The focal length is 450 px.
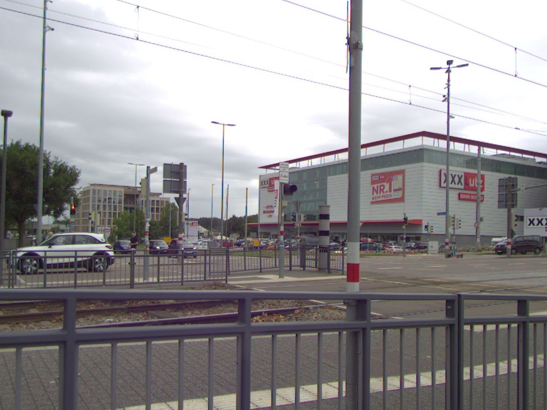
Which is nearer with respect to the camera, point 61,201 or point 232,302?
point 232,302

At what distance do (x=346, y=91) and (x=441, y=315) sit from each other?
6763 mm

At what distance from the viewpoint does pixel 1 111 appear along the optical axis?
11.8 metres

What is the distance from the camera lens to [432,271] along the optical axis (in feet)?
56.8

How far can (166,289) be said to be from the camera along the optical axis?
10.6 meters

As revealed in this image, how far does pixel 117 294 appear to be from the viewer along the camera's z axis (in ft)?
32.4

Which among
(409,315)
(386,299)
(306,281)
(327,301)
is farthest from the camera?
(306,281)

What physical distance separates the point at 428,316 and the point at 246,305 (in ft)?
11.6

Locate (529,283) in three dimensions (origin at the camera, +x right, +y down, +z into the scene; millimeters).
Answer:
(7219, 2181, 13795)

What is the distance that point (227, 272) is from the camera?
15659 millimetres

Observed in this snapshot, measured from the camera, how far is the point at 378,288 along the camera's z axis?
11.8 meters

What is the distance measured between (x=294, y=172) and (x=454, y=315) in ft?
26.3

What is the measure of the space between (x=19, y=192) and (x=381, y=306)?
42287 millimetres

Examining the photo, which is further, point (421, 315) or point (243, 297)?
point (243, 297)

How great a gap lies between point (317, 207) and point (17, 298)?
11409mm

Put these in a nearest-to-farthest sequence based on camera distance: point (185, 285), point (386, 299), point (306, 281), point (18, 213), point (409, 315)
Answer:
point (409, 315)
point (386, 299)
point (185, 285)
point (306, 281)
point (18, 213)

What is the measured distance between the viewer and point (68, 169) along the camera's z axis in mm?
45228

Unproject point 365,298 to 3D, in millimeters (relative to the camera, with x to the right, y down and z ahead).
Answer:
(1934, 1952, 9981)

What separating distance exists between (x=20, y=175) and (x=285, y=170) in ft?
117

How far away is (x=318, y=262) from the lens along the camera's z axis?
57.3 feet

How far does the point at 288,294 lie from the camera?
33.6ft

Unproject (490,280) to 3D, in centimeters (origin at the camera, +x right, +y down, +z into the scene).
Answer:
(645, 221, 1443)

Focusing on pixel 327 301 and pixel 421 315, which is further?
pixel 327 301
